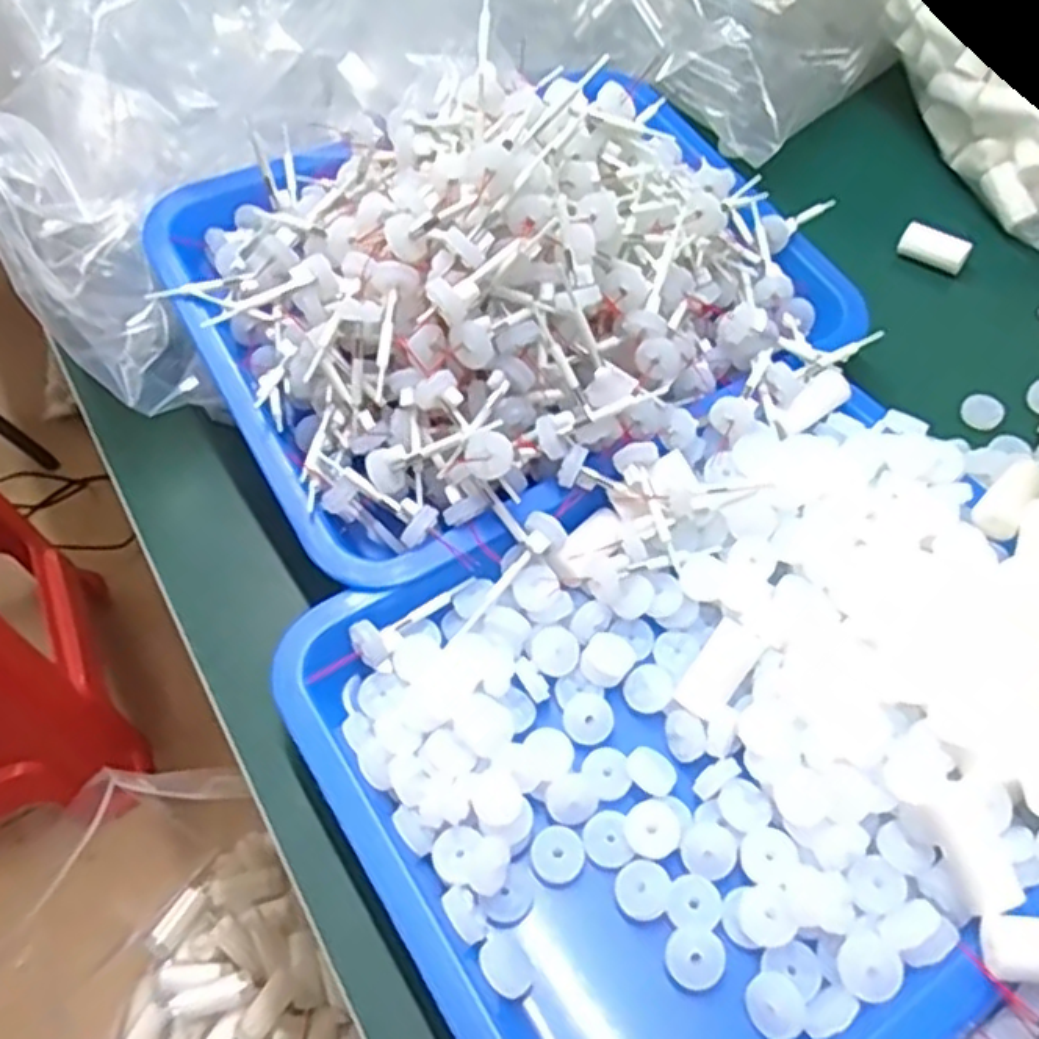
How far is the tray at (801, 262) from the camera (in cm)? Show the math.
Opposite edges: (261, 500), (803, 238)
Physical size ≈ 30.6 cm
Size in the image = sqrt((803 - 261)^2 + (500 - 238)^2) = 602 px
Focal length ≈ 900 px
Depth = focal length * physical size / size in the image = 900 * 30.6 / 602 = 45.7 cm
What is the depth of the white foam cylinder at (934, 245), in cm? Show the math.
Opposite edges: (901, 235), (966, 261)
Physical size ≈ 4.5 cm
Size in the image = sqrt((966 - 901)^2 + (261 - 235)^2) = 70 px
Depth = focal length * physical size / size in the image = 900 * 4.5 / 70 = 57.9 cm
